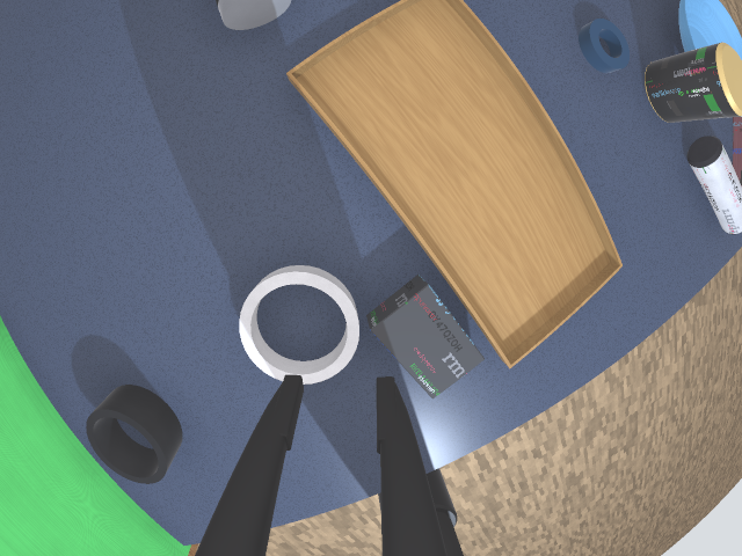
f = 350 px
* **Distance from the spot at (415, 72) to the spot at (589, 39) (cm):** 18.1
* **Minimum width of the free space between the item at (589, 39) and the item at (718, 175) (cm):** 14.3
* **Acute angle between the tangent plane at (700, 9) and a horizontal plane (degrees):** 38
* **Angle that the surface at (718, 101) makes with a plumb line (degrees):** 0
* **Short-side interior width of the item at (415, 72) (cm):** 14.9
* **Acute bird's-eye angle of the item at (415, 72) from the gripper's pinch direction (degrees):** 52
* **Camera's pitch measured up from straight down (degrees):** 15
